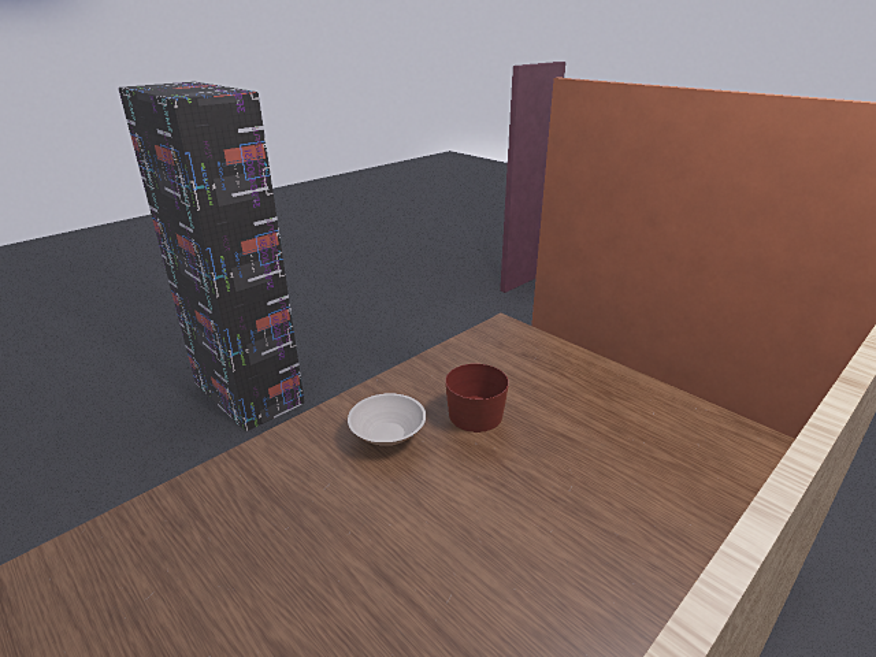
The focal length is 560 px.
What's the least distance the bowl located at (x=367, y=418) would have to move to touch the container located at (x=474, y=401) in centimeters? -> 4.7
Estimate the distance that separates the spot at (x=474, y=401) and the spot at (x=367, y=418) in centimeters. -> 20.1
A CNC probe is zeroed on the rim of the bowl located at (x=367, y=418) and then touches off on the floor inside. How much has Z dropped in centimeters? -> 3.8
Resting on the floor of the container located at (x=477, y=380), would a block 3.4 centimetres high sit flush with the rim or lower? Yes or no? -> yes
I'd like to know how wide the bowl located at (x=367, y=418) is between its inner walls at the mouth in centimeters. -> 12.8
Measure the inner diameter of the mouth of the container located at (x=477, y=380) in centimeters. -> 11.3
